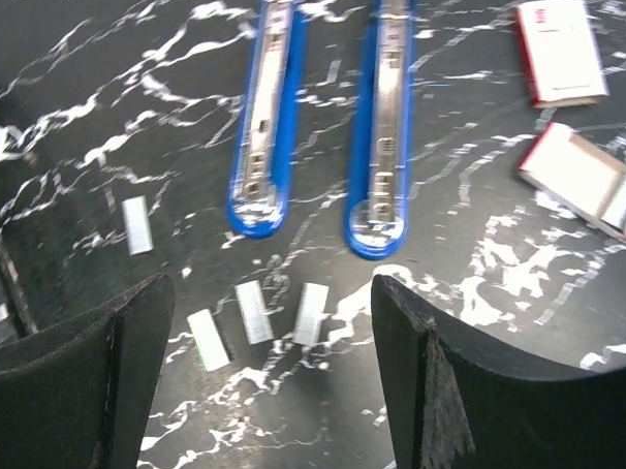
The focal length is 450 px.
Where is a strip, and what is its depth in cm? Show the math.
Pixel: (209, 342)
Endpoints: (196, 313), (218, 368)
Apparent size = sqrt((218 - 196)**2 + (368 - 313)**2) = 59 px
Real size ~ 3.4 cm
Distance from the camera = focal length * real size / apparent size = 450 * 3.4 / 59 = 25.9 cm
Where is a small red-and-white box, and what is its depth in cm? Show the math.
Pixel: (558, 42)
Endpoints: (524, 61), (595, 44)
Apparent size = sqrt((595 - 524)**2 + (61 - 44)**2) = 73 px
Real size ~ 4.4 cm
Distance from the camera = focal length * real size / apparent size = 450 * 4.4 / 73 = 27.1 cm
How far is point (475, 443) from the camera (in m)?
0.067
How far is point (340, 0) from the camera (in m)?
0.303
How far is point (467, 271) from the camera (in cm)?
26.6
